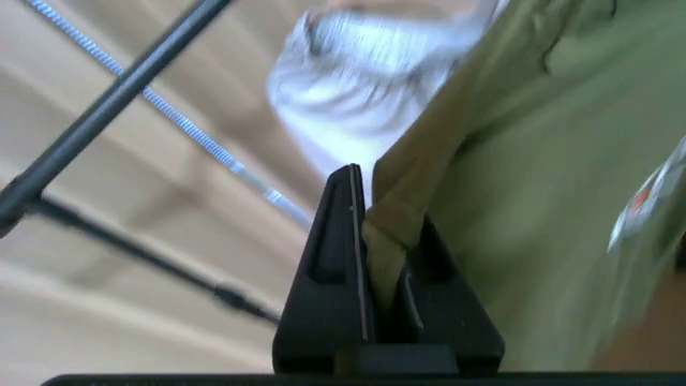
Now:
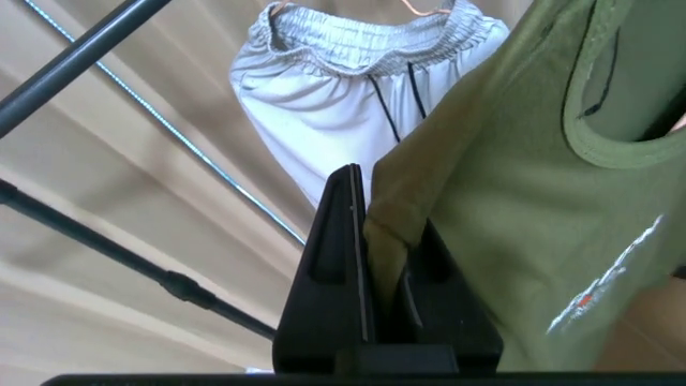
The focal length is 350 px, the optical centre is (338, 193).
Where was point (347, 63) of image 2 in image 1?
[386, 65]
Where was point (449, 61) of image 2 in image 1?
hidden
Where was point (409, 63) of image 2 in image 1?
[455, 59]
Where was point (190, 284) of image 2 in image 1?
[238, 297]
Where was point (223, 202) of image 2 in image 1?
[261, 212]
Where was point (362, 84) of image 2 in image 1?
[402, 85]
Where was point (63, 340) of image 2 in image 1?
[118, 354]
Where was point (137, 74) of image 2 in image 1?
[175, 94]
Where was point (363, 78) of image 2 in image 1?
[403, 79]
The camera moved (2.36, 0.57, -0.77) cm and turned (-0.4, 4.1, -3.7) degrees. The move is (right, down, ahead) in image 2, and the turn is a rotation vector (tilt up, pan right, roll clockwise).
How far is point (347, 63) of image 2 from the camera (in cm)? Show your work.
In image 1: (386, 65)
Lens distortion: small
Without the rotation = (386, 65) rotated by (0.4, -4.1, 3.7) degrees = (369, 66)
Disparity in x = 369 - 347 = 22 px
Pixels from centre = 369 - 338 = 31 px
Depth = (focal length * move right - pixels from centre * move ahead) / disparity = (350 * 2.36 - 31 * (-0.77)) / 22 = (826 - (-23.87)) / 22 = 849.87 / 22 = 38.6 cm
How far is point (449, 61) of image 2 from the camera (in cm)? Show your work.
In image 1: hidden, so can't triangulate
Estimated depth ~ 33.4 cm
